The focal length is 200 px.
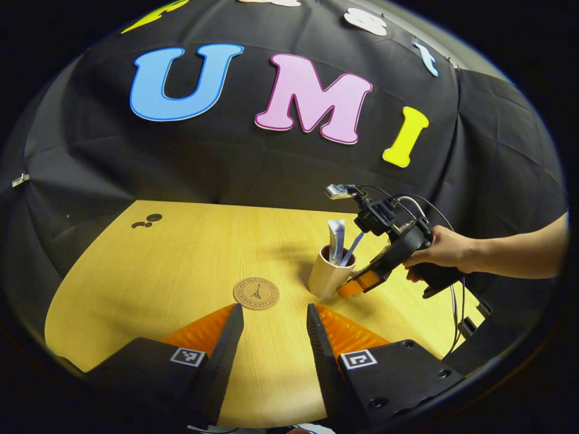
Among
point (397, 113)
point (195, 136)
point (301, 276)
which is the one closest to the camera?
point (301, 276)

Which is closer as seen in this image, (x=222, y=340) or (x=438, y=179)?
(x=222, y=340)

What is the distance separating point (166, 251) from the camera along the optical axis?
0.388 m

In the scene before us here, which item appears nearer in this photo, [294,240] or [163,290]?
[163,290]

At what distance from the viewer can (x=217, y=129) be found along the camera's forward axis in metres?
0.491

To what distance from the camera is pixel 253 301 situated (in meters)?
0.327

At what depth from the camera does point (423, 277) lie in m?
0.238

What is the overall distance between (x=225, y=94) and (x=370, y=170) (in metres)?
0.602

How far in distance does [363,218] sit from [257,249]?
0.290m

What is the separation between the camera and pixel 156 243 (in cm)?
40.2

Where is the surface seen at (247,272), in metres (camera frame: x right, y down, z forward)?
(-0.090, 0.137, 0.396)

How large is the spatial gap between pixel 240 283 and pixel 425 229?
35.3cm

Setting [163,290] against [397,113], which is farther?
[397,113]

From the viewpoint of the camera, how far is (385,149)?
657mm

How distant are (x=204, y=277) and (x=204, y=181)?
395 mm

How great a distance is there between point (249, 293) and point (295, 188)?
18.38 inches

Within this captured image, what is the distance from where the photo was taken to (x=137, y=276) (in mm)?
290

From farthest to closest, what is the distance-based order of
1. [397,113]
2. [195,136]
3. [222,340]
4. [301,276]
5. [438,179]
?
[438,179]
[397,113]
[195,136]
[301,276]
[222,340]

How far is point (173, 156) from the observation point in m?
0.506

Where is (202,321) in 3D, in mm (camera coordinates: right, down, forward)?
(-58, 80, 103)

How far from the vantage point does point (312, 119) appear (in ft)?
1.779

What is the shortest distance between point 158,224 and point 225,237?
214 mm

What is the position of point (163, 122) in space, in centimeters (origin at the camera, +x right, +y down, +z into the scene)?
(-35.8, -31.8, 40.8)
